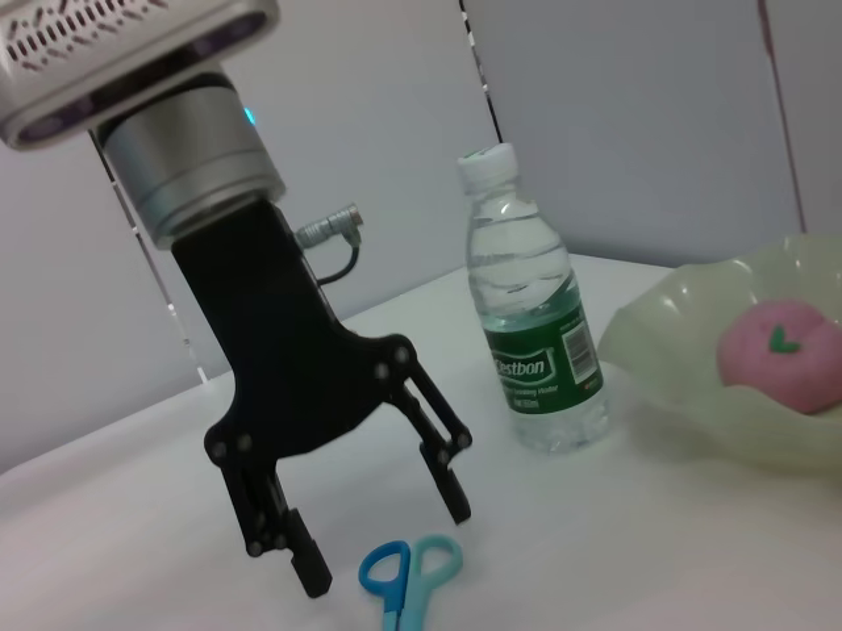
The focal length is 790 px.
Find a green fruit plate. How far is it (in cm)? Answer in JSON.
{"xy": [684, 356], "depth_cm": 48.2}
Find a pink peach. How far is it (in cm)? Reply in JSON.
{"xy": [783, 352], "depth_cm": 41.5}
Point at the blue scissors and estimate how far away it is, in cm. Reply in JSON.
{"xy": [404, 576], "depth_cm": 39.3}
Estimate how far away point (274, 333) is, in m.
0.300
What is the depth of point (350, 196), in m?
0.848
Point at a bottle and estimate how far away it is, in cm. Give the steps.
Location: (533, 322)
Opposite edges: (482, 151), (574, 449)
Apparent size = √((574 − 482)² + (449 − 151)²) = 312 px
Real size ≈ 17.8 cm
Depth = focal length × real size / apparent size = 790 × 17.8 / 312 = 45.1 cm
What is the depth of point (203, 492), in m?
0.570
